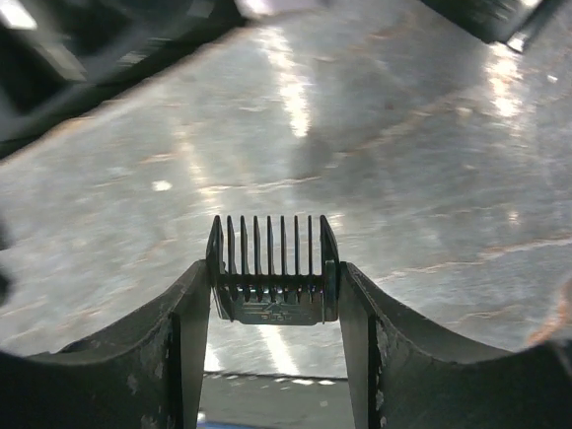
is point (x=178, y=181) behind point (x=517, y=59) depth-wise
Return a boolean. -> True
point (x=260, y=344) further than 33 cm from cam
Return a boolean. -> False
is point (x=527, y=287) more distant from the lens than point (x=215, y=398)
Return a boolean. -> False
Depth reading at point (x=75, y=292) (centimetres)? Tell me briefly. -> Looks like 30 cm.
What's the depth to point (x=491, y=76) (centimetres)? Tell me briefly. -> Its depth is about 14 cm.
